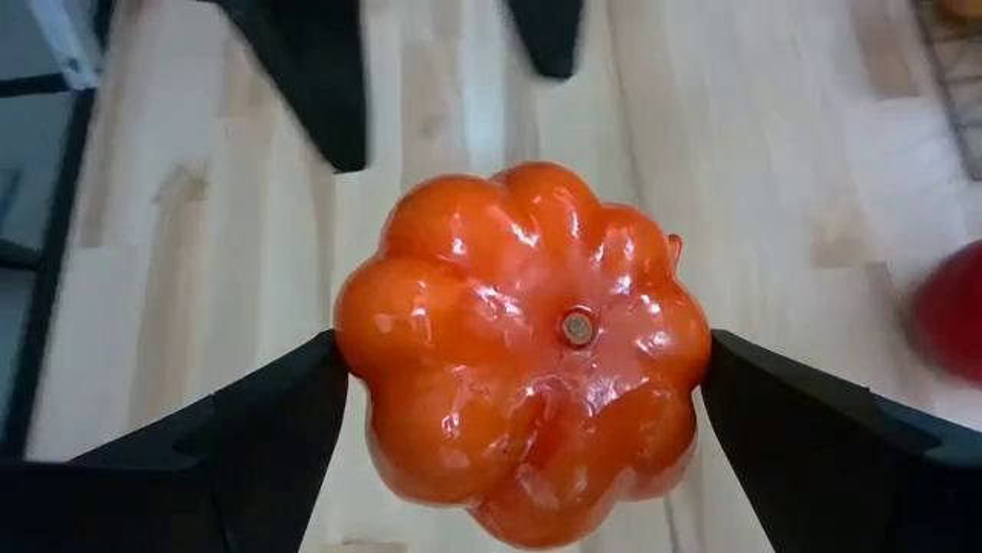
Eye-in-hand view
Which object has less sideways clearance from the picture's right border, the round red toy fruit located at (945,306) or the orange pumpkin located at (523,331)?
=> The round red toy fruit
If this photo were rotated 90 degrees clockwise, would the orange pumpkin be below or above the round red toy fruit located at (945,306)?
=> Above
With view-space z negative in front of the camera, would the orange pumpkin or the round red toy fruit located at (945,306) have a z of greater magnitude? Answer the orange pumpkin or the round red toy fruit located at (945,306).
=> The round red toy fruit
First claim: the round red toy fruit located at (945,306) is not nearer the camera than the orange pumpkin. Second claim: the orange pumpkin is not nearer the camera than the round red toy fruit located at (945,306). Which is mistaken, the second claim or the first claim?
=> The second claim
